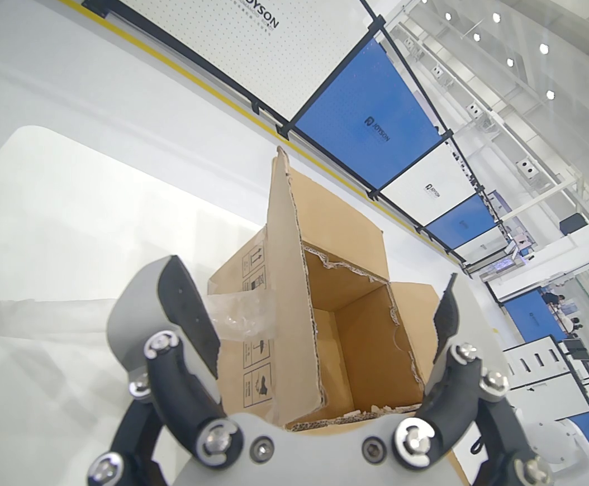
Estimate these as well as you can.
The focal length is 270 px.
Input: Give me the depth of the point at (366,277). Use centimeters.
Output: Approximately 47.9 cm.
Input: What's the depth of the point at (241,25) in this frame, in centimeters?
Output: Approximately 186.9 cm.
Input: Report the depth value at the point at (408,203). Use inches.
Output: Approximately 139.6 in.
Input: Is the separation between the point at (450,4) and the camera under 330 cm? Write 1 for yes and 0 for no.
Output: 0
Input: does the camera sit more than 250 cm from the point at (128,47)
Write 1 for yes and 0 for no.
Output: 0
